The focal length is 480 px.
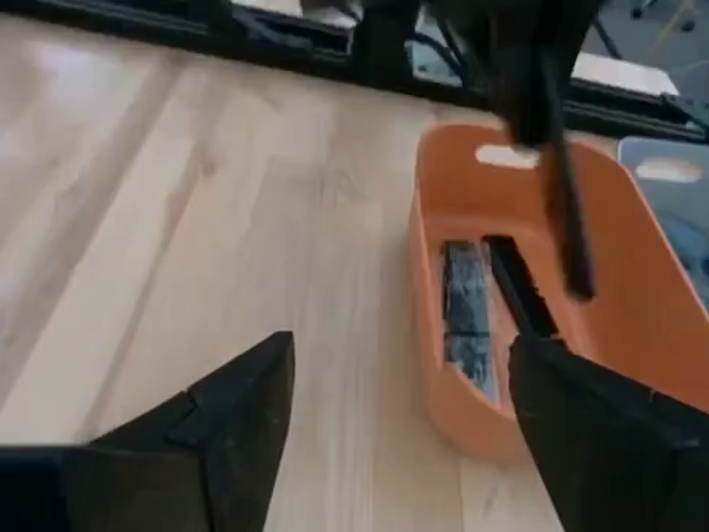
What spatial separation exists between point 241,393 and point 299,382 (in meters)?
0.20

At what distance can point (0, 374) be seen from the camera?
0.771 ft

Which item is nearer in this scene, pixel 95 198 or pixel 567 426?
pixel 567 426

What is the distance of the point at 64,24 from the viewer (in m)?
0.42

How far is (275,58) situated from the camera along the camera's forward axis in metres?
0.44

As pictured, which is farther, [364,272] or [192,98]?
[192,98]

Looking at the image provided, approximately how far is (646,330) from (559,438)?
232mm

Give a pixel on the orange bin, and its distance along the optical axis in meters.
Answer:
(624, 244), 0.303 meters

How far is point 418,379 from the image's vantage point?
0.28m

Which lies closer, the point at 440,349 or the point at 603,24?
the point at 440,349

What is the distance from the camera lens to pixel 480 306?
0.31 meters

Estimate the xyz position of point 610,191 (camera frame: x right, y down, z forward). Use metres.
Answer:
(0.169, -0.049, 0.317)

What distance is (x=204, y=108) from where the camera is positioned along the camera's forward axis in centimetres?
39.0

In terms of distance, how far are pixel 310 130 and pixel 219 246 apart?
0.471 ft

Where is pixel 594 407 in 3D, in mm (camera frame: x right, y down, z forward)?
(37, 22, 73)

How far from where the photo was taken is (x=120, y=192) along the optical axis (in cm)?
32.0

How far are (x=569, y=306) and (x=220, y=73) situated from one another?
345 mm

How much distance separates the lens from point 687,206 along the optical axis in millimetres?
375
